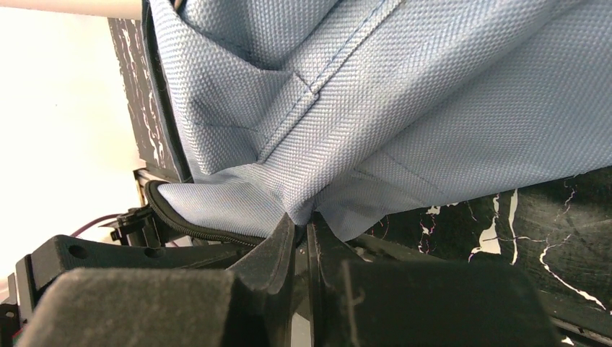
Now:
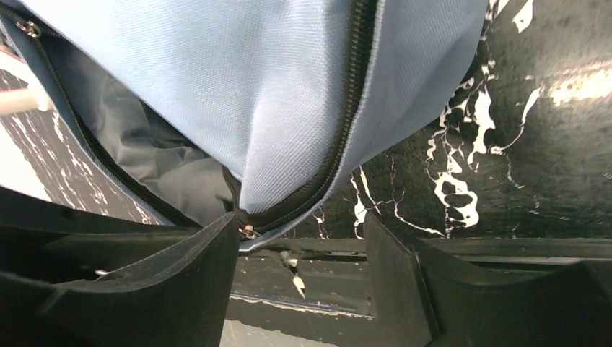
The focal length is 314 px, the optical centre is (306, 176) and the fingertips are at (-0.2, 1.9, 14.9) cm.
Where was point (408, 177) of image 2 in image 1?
[587, 224]
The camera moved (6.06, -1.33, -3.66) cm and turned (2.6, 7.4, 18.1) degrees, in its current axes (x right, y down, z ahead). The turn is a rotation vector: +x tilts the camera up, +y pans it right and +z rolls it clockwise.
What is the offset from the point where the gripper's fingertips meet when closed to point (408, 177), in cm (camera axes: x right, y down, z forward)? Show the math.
Match in image 1: (587, 224)
Lens distortion: small
Corrected for the turn = (587, 224) rotated by (-2.6, -7.4, -18.1) degrees = (525, 158)
Disparity in x = 525 - 408 = 117 px
Pixels from centre = 525 - 306 = 219 px
Depth = (focal length * move right - pixels from centre * move ahead) / disparity = (314 * 6.06 - 219 * (-3.66)) / 117 = (1902.84 - (-801.54)) / 117 = 2704.38 / 117 = 23.1 cm
Right of the camera = (x - centre x) * depth / focal length = (408 - 306) * 23.1 / 314 = 7.5 cm
Down from the camera = (y - centre y) * depth / focal length = (177 - 176) * 23.1 / 314 = 0.1 cm
Offset = (right, down, depth) - fingertips = (7.5, 0.1, 23.1) - (-0.2, 1.9, 14.9) = (7.7, -1.8, 8.2) cm
If I closed now, would that point be between the fingertips? no
